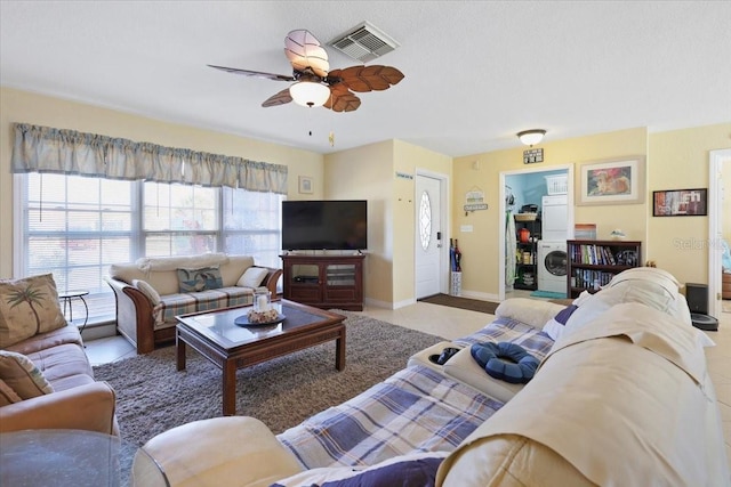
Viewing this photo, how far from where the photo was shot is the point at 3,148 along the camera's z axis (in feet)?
9.77

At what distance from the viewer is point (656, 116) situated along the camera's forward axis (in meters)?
3.55

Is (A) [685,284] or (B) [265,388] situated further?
(A) [685,284]

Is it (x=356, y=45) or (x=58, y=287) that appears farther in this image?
(x=58, y=287)

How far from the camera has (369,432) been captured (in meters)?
1.15

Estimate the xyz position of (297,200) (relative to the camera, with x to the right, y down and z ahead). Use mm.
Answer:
(-1104, -705, 5211)

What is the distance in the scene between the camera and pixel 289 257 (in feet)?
15.3

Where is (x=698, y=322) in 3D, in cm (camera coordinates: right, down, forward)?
(377, 89, 363)

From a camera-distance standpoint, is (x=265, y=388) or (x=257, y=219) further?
(x=257, y=219)

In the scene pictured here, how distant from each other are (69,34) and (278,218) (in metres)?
3.18

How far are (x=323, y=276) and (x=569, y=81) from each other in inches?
139

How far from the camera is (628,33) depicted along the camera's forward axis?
6.89 feet

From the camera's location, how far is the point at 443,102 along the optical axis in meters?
3.23

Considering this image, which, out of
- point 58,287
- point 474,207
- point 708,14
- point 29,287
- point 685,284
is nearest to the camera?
point 708,14

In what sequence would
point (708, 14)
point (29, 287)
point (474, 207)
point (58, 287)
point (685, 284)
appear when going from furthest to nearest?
point (474, 207) → point (685, 284) → point (58, 287) → point (29, 287) → point (708, 14)

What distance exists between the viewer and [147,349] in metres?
2.92

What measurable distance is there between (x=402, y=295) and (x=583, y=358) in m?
4.22

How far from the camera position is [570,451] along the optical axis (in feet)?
1.29

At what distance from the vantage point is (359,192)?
5066mm

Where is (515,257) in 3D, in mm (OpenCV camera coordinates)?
(2992, 273, 6391)

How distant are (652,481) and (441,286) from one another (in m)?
5.40

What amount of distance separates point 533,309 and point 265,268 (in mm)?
3092

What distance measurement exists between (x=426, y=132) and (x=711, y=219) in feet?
11.5
